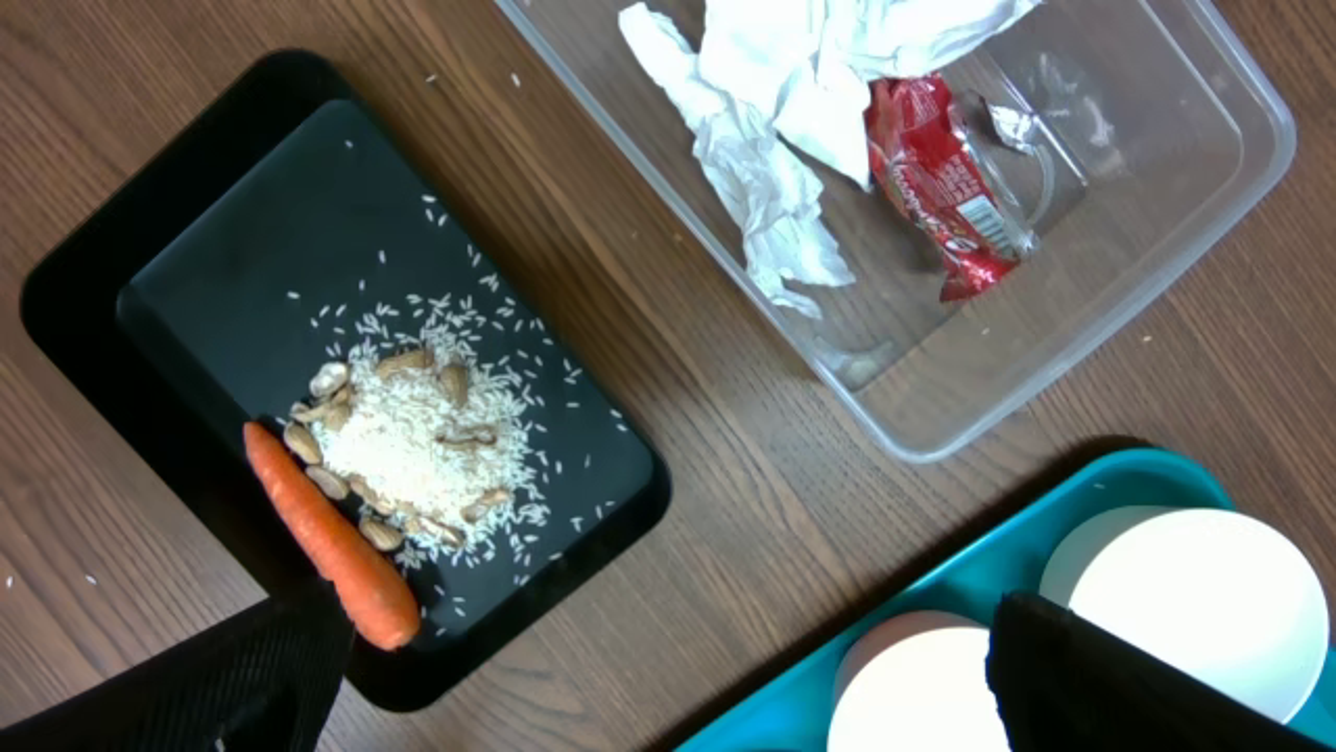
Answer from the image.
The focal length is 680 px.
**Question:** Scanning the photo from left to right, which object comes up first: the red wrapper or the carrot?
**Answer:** The carrot

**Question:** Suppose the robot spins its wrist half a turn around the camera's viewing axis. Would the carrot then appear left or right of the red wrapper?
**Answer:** Right

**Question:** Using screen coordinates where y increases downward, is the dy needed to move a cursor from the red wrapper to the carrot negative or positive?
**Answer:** Positive

